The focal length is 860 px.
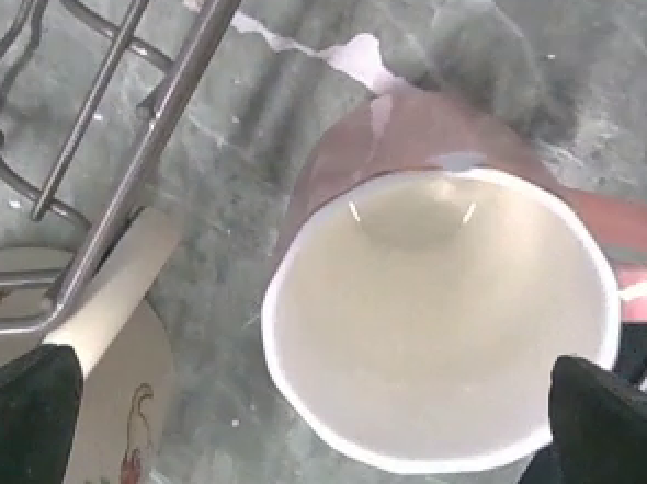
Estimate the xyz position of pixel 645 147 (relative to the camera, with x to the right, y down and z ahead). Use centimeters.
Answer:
(11.2, -3.3, 29.9)

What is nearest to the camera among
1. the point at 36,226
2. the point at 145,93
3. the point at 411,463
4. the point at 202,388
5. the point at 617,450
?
the point at 617,450

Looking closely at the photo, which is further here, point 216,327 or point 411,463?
point 216,327

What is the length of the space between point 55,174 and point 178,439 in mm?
123

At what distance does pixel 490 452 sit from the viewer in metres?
0.216

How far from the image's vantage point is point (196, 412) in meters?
0.345

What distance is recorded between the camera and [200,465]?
355 mm

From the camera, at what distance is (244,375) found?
338 mm

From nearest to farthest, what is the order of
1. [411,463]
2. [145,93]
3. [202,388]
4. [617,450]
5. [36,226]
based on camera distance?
1. [617,450]
2. [411,463]
3. [145,93]
4. [36,226]
5. [202,388]

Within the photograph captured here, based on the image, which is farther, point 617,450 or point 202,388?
point 202,388

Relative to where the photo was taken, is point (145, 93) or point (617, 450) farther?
point (145, 93)

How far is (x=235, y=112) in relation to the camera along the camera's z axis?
0.297 metres

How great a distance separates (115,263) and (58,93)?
93 millimetres

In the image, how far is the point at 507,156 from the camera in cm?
21.0

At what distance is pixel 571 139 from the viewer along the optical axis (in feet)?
0.977

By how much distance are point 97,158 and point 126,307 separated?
0.094 meters

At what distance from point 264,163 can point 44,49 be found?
0.274 ft

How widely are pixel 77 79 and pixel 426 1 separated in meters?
0.121

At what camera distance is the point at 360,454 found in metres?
0.215

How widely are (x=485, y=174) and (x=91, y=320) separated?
108mm

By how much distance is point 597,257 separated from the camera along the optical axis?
194 millimetres

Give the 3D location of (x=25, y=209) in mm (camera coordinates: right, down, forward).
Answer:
(-109, -12, 313)

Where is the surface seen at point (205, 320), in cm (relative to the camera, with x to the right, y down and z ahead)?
(-4.5, 3.0, 32.8)
